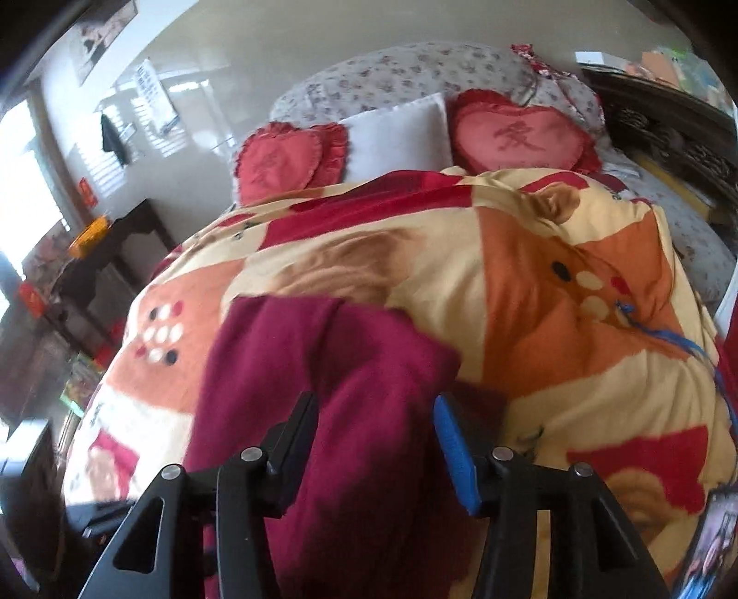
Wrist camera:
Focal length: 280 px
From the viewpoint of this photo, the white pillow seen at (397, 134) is 61.1 centimeters away.
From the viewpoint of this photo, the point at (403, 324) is 18.4 centimeters away.
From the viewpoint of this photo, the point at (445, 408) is 10.3 centimeters away.
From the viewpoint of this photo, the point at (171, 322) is 38.6 centimeters away.
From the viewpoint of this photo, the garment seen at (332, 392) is 16.7 centimeters away.
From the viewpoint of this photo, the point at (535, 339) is 20.8 centimeters away.
